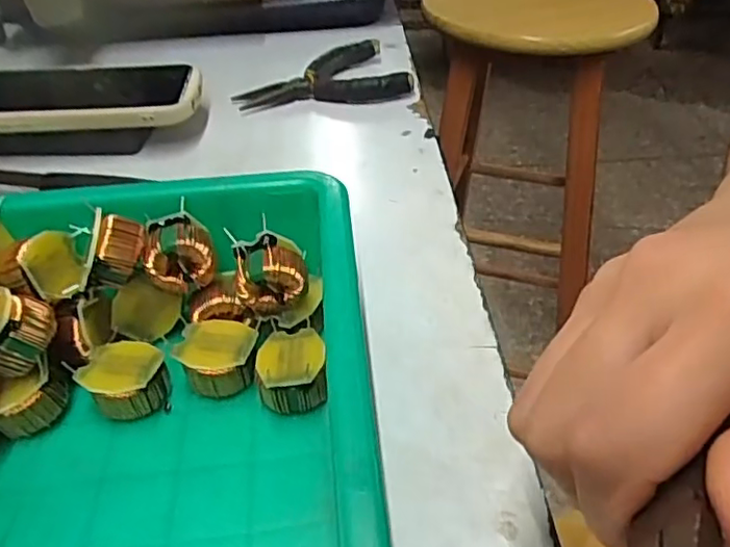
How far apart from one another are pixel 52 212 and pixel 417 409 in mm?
168

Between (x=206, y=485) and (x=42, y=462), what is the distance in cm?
6.2

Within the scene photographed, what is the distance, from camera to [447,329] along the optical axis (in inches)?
11.16

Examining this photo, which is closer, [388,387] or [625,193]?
[388,387]

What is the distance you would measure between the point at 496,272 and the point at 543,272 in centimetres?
8.7

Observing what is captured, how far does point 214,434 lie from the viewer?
24.4 cm

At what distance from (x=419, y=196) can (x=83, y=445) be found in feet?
0.710

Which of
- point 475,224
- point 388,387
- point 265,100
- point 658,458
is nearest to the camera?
point 658,458

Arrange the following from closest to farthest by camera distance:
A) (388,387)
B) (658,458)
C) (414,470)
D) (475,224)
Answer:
(658,458) < (414,470) < (388,387) < (475,224)

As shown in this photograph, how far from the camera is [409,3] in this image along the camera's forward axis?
222.4 cm

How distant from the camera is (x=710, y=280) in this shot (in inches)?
5.03

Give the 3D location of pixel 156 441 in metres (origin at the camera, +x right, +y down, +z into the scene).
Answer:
(-0.077, 0.062, 0.243)

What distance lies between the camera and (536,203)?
1698 mm

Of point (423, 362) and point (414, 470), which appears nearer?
point (414, 470)

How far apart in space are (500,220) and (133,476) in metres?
1.504

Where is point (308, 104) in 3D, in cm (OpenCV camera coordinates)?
(-4.1, -12.4, 47.7)

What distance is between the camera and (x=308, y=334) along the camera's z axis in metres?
0.257

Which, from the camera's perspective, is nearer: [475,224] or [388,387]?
[388,387]

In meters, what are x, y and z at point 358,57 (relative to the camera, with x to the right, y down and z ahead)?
(-0.005, -0.175, 0.524)

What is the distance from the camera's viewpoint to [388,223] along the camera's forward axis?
0.350 m

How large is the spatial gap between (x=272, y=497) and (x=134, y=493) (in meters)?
0.048

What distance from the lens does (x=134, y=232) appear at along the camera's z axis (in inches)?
10.15

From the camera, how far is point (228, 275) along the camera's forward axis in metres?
0.273
